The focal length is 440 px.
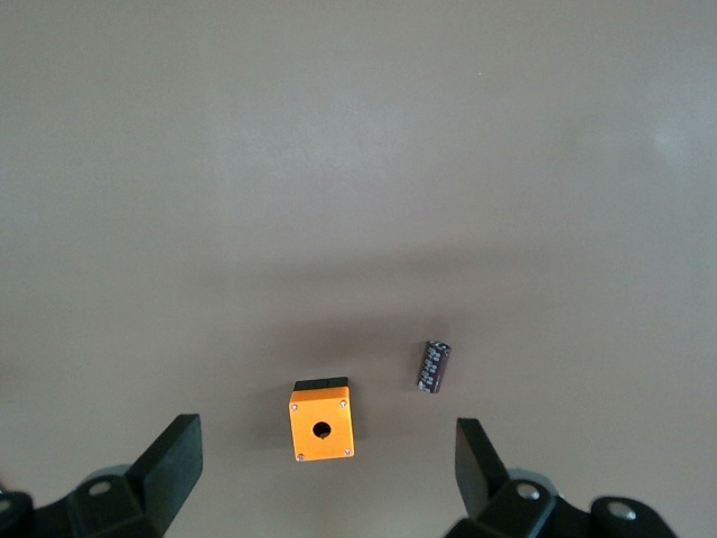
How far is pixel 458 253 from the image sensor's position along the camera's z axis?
1.813 ft

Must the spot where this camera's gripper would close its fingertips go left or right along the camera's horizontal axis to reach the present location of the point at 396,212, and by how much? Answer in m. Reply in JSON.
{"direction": "right", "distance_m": 0.054}

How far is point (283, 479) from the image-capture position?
0.598 metres

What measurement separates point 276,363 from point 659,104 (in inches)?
22.90

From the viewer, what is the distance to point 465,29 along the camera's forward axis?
1.663ft

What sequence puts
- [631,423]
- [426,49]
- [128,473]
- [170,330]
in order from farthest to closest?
[631,423]
[170,330]
[426,49]
[128,473]

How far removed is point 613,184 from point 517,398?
0.306 m

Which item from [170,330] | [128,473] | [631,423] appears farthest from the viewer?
[631,423]

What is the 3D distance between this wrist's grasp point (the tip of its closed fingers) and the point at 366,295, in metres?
0.395

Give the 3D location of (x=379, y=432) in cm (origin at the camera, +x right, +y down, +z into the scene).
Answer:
(2.4, 22.0, 59.1)

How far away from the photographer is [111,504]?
10.6 cm

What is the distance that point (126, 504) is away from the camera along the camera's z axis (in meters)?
0.101

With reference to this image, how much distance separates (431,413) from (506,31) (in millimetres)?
489

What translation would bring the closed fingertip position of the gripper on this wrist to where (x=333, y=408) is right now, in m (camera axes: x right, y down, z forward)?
(-0.023, 0.105, 0.355)

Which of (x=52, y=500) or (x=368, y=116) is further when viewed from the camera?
(x=52, y=500)

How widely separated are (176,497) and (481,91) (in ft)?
1.710

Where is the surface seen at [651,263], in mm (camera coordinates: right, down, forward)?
(381, -9, 564)

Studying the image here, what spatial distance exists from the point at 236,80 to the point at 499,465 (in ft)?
1.682

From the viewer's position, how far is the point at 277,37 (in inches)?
19.71

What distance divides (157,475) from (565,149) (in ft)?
1.834

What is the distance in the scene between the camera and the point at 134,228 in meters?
0.532

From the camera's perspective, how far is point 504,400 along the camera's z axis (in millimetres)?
590

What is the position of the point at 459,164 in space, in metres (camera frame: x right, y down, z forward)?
(0.121, -0.131, 0.533)

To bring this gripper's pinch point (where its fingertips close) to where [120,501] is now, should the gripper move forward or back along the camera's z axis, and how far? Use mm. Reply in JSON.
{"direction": "back", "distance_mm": 62}

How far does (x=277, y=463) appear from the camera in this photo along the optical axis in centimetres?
59.3

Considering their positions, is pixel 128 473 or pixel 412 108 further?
pixel 412 108

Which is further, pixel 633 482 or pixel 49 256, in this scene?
pixel 633 482
